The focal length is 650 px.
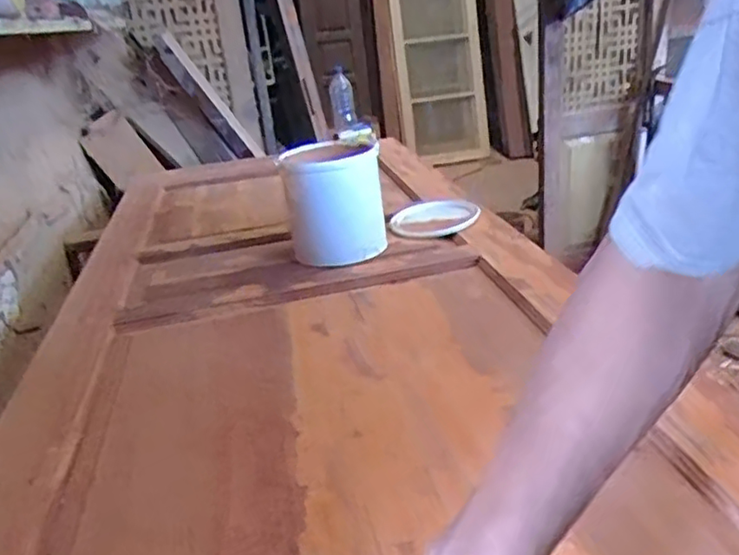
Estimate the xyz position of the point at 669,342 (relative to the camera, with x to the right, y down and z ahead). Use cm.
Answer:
(15.2, 3.3, 32.9)

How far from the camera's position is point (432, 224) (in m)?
1.286

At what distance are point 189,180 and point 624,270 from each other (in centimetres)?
175.7

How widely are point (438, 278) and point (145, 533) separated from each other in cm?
64.1

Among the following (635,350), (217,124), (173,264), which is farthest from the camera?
(217,124)

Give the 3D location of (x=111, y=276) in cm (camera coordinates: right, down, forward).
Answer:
(-51.3, -0.3, 128.7)

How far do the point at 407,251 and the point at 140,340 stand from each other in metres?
0.491

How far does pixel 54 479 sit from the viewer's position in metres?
0.709

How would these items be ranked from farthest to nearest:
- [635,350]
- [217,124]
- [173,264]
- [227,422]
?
[217,124] → [173,264] → [227,422] → [635,350]

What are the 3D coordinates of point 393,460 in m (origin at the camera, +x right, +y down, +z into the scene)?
(0.025, 0.193, 0.680)

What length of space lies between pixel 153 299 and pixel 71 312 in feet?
0.439

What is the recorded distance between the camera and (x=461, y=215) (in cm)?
130.3

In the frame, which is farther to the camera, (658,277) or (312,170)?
(312,170)

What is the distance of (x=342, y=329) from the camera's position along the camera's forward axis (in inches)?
38.43

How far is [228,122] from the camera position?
2.631 metres

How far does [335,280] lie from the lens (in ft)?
3.682

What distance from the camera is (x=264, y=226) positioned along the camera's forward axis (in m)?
1.484

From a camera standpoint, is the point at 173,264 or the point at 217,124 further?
the point at 217,124

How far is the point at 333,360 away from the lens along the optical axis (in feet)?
2.946

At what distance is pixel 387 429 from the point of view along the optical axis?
734 millimetres

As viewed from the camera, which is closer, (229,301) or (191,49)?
(229,301)

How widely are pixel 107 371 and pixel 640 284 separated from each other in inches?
29.82

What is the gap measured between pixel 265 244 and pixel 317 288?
0.322 m
